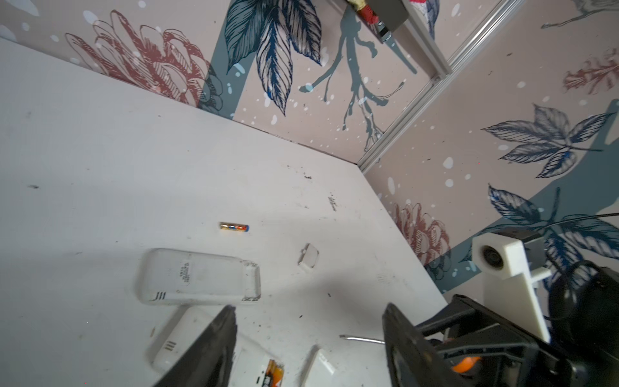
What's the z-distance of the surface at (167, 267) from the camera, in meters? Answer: Its depth is about 0.240 meters.
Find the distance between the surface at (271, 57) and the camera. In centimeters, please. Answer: That's 52.6 centimeters.
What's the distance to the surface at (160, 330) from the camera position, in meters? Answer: 0.216 meters, roughly.
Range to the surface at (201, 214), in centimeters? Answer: It's about 32.6 centimeters away.
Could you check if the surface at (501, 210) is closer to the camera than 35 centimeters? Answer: No.
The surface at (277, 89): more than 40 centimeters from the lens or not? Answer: Yes.
